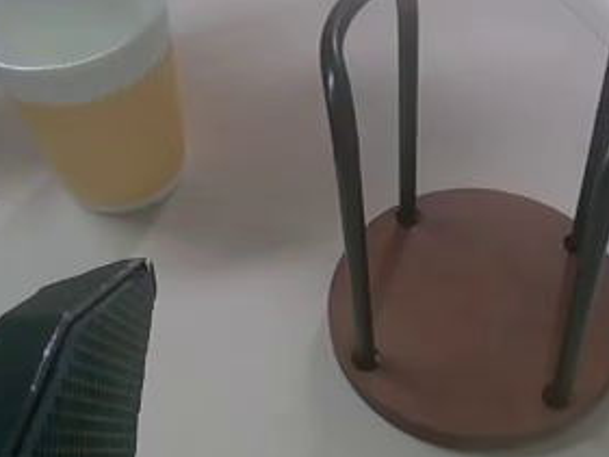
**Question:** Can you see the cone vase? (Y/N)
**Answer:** N

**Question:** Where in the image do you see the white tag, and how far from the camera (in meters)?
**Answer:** not in frame

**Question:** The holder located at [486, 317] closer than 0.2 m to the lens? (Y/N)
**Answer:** N

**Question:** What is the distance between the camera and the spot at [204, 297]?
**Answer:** roughly 0.314 m

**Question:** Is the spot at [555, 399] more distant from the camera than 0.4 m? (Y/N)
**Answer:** N

